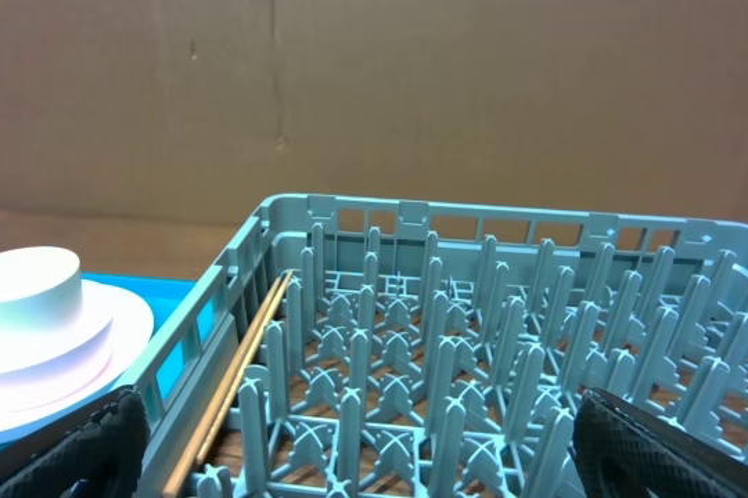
- Must the jaws be moved left so they line up with the plate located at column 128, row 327?
- yes
- If the gripper moves 45 cm in the direction it points, is it still short of the cup, or not?
- no
- In this wrist-cam shot, is the cup on the left or the right side of the fingers?
- left
- If we only count the gripper's forward direction, how far is the plate from the fingertips? Use centimeters.
- 23.9 cm
